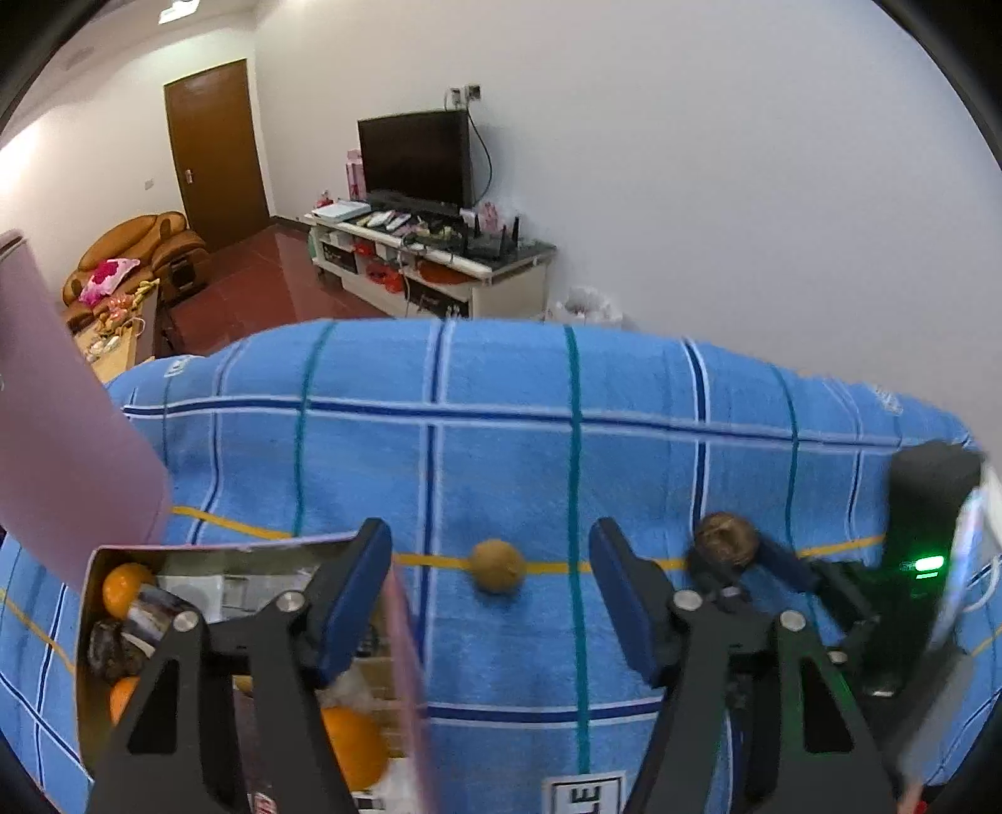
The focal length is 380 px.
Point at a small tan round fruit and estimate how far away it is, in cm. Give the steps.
Position in the image: (495, 561)
Edge pixels: (470, 566), (526, 566)
Span in pixels = 526 − 470 = 56 px
Actual span ≈ 2.7 cm
Distance = focal length × actual span / span in pixels = 380 × 2.7 / 56 = 18.3 cm
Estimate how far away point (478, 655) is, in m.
0.161
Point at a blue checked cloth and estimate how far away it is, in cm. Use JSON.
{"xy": [464, 433], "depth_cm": 20.8}
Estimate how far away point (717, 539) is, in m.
0.175
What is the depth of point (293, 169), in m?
2.425
